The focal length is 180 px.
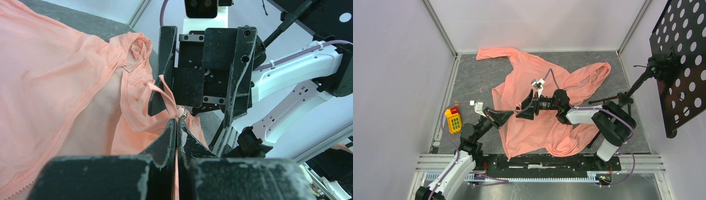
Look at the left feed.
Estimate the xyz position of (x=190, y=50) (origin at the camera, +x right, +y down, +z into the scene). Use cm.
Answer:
(1.5, -6.7, 24.3)

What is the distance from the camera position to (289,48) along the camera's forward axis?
702 millimetres

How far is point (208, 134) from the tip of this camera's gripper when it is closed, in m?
0.511

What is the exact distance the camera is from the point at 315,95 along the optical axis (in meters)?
0.402

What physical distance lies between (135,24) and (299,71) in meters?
0.829

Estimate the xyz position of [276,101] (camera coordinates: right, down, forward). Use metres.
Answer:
(0.422, 0.003, 0.776)

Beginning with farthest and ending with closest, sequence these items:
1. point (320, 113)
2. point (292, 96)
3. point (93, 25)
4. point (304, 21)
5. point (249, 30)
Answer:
1. point (320, 113)
2. point (93, 25)
3. point (304, 21)
4. point (292, 96)
5. point (249, 30)

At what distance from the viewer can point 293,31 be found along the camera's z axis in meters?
0.682

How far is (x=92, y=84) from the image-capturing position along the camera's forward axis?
1.371 ft

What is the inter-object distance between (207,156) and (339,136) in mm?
870

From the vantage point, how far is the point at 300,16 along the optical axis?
0.511 metres

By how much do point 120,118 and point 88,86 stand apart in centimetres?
10.9

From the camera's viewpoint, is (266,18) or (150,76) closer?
(150,76)

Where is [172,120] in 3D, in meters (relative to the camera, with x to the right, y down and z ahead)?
(-0.006, 0.015, 0.139)

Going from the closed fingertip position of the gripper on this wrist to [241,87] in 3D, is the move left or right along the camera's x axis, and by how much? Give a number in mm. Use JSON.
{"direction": "right", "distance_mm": 70}

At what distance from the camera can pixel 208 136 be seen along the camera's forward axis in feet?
2.073

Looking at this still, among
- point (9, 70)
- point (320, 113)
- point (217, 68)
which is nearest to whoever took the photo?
point (217, 68)

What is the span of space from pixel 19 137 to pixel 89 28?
0.473 m

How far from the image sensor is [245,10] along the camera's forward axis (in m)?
0.722

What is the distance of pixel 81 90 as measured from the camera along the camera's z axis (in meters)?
0.385

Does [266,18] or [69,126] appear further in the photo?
[266,18]

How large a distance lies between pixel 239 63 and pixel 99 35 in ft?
1.909

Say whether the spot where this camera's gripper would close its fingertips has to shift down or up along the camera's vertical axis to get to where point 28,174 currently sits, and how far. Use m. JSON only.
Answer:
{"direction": "down", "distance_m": 0.074}

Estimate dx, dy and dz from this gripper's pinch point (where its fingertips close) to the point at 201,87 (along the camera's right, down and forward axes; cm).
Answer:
(3.0, -3.5, 7.7)

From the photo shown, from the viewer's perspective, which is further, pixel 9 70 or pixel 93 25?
pixel 93 25

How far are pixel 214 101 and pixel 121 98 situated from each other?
0.926 feet

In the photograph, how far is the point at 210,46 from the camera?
22.3cm
